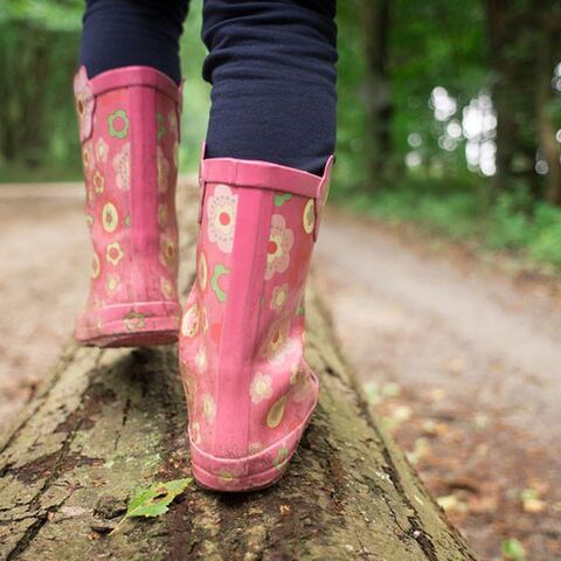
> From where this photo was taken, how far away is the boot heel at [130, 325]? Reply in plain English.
That's 740 mm.
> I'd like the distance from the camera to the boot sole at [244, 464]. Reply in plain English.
Maybe 622 mm.
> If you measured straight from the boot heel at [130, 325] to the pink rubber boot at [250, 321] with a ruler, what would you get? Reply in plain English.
Approximately 144 mm.
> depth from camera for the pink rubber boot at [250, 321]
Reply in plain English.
Around 634 mm.
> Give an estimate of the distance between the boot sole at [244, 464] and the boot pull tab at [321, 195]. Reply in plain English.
Approximately 190 mm.
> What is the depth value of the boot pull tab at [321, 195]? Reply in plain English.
Estimated at 656 mm.
